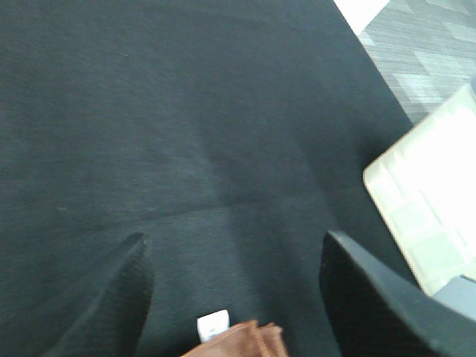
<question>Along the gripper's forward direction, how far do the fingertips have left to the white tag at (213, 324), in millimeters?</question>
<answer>Approx. 155 mm.</answer>
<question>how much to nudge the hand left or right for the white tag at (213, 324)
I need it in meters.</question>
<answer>Approximately 0.018 m to the left.</answer>
